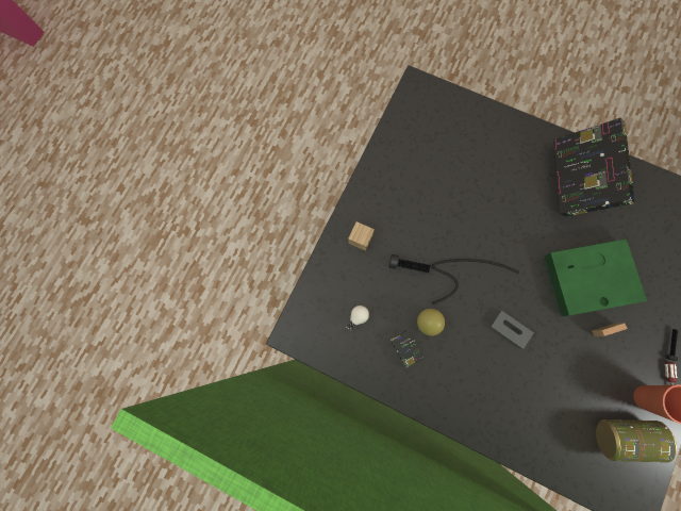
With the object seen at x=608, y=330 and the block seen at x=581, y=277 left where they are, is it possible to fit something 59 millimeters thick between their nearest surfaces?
No
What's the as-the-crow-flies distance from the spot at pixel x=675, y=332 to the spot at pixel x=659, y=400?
180 millimeters
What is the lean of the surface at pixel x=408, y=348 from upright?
90 deg
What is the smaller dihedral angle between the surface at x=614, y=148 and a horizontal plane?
48 deg
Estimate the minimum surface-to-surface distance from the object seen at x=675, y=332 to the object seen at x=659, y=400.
67 millimeters
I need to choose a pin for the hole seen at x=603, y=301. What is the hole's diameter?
19 millimeters
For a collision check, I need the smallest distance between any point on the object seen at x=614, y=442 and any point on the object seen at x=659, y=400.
11 millimeters
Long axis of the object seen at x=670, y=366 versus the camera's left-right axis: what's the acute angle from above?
86 deg
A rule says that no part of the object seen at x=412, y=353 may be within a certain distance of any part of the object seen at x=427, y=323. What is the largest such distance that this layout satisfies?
21 millimeters
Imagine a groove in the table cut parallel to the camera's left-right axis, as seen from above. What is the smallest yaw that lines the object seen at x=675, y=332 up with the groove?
74 deg
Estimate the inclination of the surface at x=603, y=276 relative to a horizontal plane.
0 deg
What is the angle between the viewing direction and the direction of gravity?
12 deg
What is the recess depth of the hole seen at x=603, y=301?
10 millimeters
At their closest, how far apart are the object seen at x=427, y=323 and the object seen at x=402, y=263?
78 millimeters
